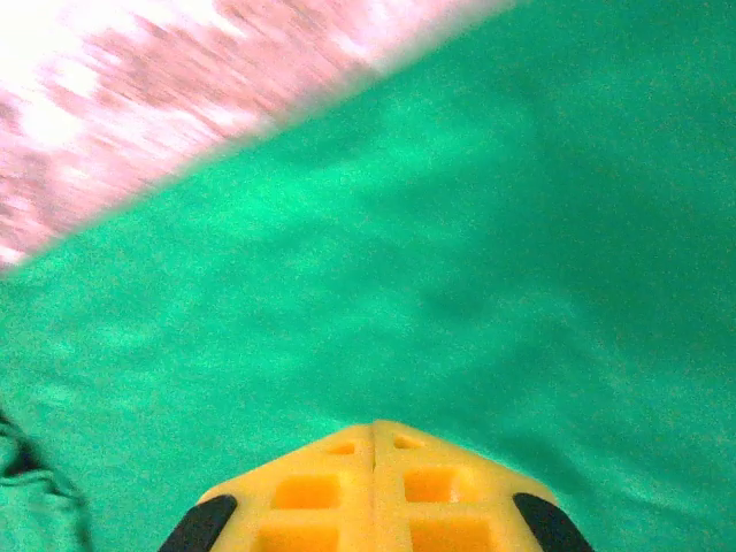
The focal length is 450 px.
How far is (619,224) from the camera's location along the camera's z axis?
9.2 cm

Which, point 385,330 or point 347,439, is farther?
point 385,330

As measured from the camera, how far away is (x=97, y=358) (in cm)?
20.3

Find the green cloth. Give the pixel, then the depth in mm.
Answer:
[403,253], 117 mm

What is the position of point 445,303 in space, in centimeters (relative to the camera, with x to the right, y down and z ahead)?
(1.9, 0.7, 11.4)

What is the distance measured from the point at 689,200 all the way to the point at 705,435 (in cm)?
4.8

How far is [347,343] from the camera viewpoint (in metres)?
0.132

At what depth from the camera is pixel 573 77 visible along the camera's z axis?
0.298 feet

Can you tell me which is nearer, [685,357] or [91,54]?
[685,357]

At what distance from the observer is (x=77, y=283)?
7.83 inches

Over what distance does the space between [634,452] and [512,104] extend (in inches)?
3.22

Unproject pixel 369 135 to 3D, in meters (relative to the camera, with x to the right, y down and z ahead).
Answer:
(0.000, -0.036, 0.115)

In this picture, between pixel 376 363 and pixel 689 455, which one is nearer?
pixel 689 455

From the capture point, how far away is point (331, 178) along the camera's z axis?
4.86 inches

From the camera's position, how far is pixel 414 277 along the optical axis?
0.117 m

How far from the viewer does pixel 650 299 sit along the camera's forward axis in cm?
9.2

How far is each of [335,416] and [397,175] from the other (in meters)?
0.076

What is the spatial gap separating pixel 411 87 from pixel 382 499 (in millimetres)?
89
